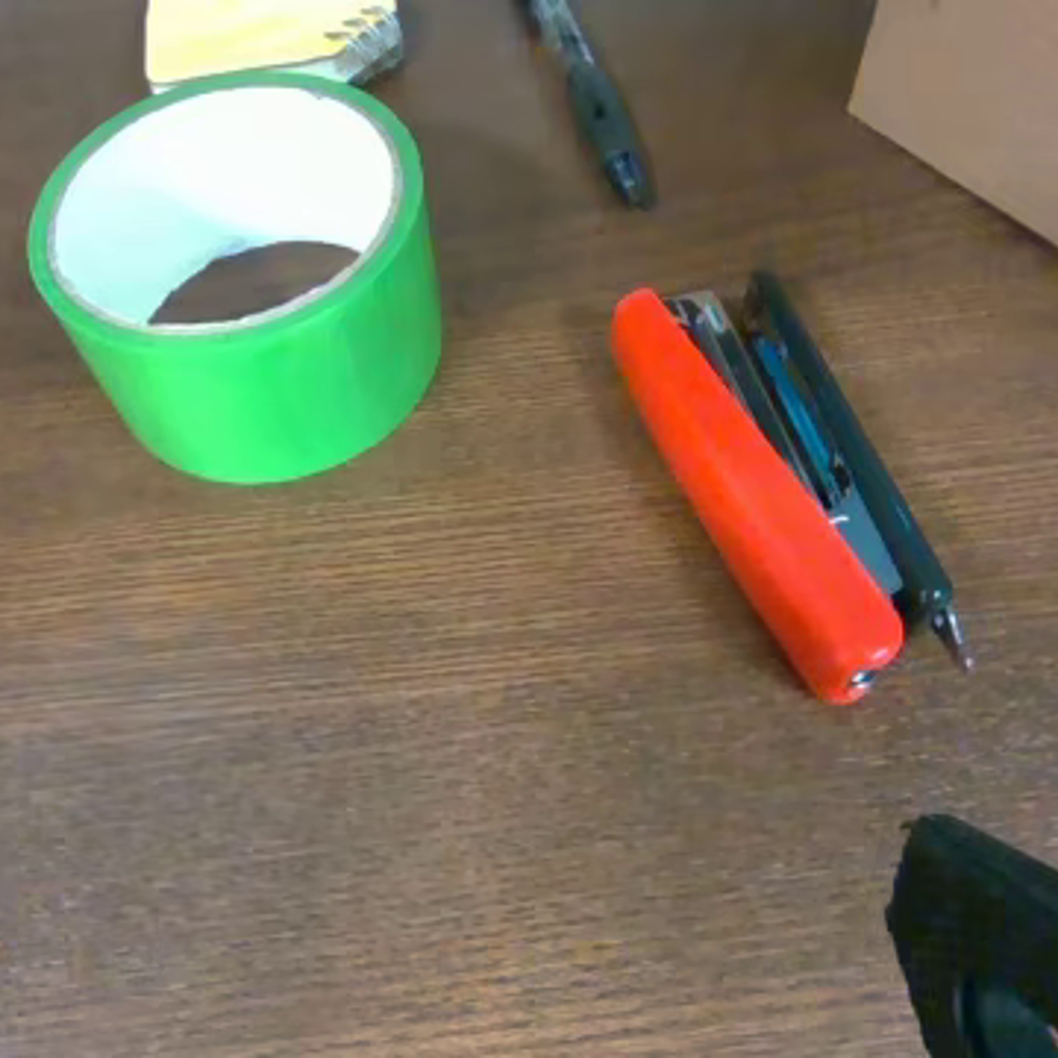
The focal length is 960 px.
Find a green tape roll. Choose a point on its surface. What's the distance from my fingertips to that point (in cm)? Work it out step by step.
Where the fingertips would meet: pixel (436, 870), depth ≈ 9.5 cm
Green tape roll: pixel (254, 160), depth ≈ 24.6 cm
Forward = object depth - fingertip depth = 24.6 - 9.5 = 15.1 cm
Right of the fingertips ≈ -4.9 cm
Down from the fingertips ≈ -13.0 cm
Straight-line distance = √(forward² + right² + down²) = √(15.1² + (-4.9)² + (-13.0)²) = 20.5 cm
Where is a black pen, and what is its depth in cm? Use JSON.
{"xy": [601, 113], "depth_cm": 28.1}
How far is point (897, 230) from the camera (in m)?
0.25
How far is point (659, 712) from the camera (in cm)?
19.6
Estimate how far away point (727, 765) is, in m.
0.19
